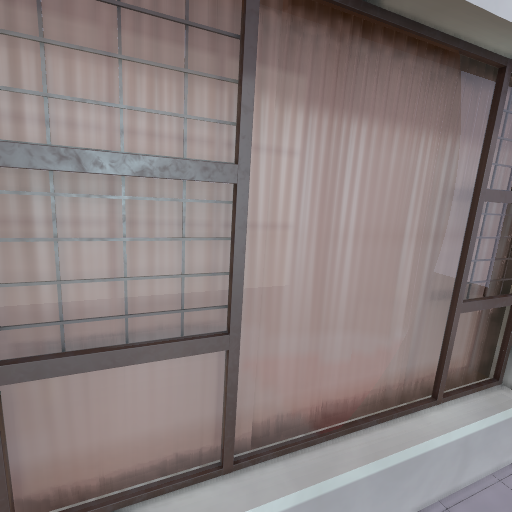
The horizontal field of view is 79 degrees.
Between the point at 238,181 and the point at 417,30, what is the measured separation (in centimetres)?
82.9

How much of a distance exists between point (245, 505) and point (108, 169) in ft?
3.70

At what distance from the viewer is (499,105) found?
1.31m

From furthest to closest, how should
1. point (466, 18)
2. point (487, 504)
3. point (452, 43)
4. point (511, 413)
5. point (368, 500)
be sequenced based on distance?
point (511, 413), point (487, 504), point (368, 500), point (452, 43), point (466, 18)

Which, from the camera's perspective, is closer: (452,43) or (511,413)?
(452,43)

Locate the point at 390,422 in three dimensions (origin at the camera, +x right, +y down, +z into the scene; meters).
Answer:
(0.633, 0.783, 1.462)

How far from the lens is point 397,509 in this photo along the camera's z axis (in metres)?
1.39

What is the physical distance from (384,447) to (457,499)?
638mm

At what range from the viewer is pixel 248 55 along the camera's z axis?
33.67 inches

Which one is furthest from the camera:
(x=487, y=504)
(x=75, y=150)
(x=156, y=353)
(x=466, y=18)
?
(x=487, y=504)

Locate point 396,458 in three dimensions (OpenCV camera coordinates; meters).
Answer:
(0.586, 0.845, 1.297)

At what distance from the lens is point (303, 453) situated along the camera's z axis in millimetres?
1256

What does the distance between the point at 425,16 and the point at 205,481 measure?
1758 mm

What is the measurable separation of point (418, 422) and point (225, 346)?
109.6cm

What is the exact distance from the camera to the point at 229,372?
1052mm

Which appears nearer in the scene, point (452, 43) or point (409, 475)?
point (452, 43)

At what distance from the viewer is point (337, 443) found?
51.89 inches

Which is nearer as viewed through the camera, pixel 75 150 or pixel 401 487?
pixel 75 150

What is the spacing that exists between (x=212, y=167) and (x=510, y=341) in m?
1.95

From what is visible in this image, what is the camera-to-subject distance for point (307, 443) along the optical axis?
1280 mm

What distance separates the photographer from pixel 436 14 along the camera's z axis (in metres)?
1.01

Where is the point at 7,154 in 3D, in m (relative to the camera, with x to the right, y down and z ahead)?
(-0.555, -0.227, 0.694)

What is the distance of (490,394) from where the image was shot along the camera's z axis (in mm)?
1728
